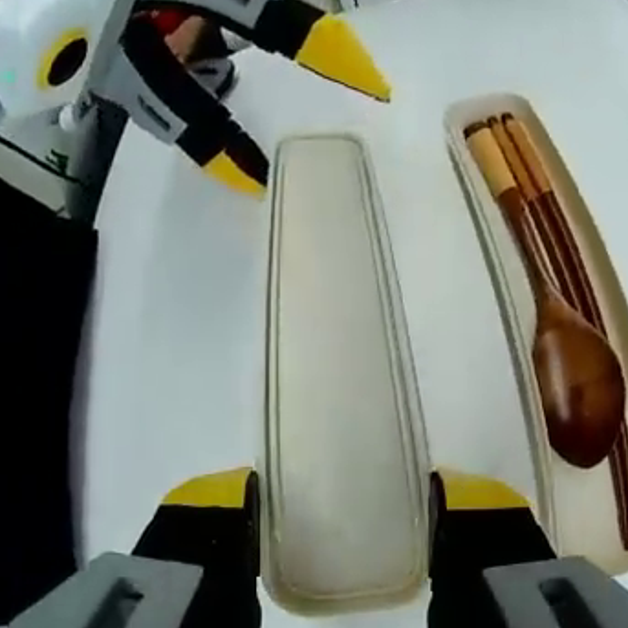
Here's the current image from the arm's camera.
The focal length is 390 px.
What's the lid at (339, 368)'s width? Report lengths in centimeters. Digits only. 5
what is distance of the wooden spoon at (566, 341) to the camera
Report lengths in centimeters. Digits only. 14
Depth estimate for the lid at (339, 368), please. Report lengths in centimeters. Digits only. 13
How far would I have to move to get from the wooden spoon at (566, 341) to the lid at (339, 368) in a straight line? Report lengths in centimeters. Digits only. 9
